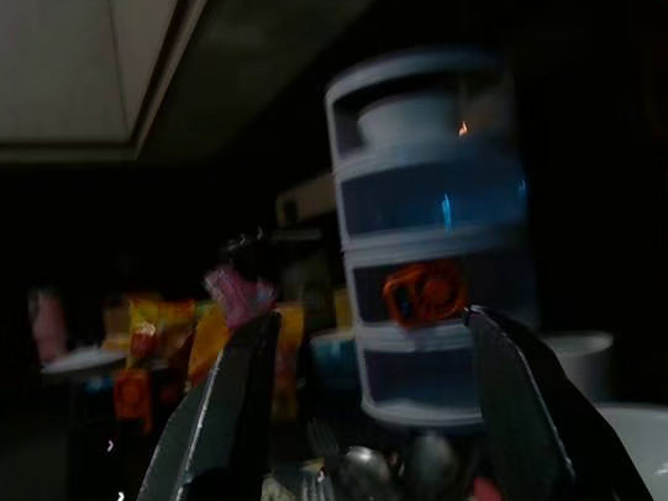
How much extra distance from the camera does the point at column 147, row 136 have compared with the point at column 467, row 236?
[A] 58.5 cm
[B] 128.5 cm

A

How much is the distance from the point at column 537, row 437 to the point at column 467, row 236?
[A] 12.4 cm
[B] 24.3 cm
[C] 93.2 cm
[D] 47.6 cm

D

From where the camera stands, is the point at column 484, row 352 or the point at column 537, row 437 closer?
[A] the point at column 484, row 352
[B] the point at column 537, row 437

B

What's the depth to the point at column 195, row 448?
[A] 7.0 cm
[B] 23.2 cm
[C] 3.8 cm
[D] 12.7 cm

A

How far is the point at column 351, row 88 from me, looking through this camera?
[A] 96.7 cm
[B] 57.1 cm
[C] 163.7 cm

B

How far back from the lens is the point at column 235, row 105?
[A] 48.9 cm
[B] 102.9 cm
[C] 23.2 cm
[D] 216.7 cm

B

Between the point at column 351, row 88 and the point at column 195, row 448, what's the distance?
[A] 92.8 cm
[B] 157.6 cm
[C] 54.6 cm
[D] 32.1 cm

C

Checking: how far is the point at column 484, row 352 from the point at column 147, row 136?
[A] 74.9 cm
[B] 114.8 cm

B

